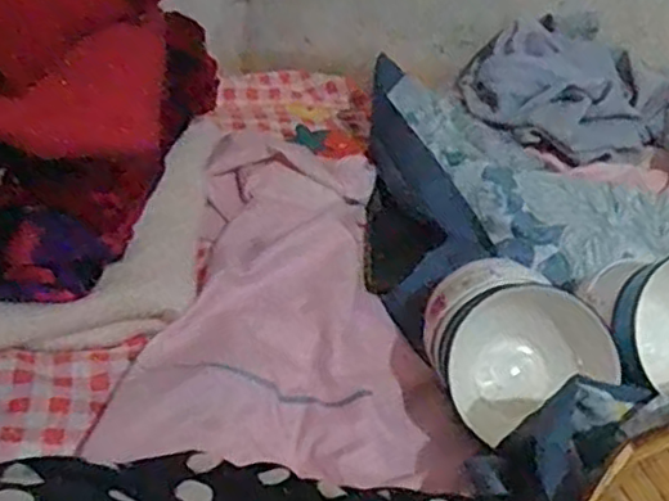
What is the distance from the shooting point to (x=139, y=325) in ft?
2.255

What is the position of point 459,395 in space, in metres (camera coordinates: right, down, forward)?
(0.107, 0.124, 0.681)

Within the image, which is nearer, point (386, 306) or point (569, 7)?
point (386, 306)

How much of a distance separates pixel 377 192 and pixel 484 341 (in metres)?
0.273

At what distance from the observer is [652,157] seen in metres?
0.960

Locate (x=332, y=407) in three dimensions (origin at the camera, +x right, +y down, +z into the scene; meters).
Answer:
(-0.001, 0.132, 0.671)

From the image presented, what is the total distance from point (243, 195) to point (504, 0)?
53.5 cm

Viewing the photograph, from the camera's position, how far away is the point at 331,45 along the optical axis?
3.682 feet

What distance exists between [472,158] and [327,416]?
37.6cm

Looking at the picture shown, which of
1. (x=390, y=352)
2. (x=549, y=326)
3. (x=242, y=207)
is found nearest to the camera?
(x=549, y=326)

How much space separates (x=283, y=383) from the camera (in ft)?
2.170

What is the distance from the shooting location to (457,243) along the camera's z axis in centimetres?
83.1

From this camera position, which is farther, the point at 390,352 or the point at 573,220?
the point at 573,220

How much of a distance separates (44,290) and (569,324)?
433mm

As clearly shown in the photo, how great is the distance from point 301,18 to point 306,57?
0.066m

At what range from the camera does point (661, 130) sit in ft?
3.203

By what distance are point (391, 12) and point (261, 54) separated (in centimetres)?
18.9

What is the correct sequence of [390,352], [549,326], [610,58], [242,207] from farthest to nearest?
[610,58] → [242,207] → [390,352] → [549,326]

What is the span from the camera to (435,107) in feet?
3.353

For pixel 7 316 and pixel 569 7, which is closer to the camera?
pixel 7 316

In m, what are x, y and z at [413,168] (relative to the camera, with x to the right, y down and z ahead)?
(0.087, -0.090, 0.882)

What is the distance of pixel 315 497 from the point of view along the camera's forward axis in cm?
30.8

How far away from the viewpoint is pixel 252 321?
69.9cm
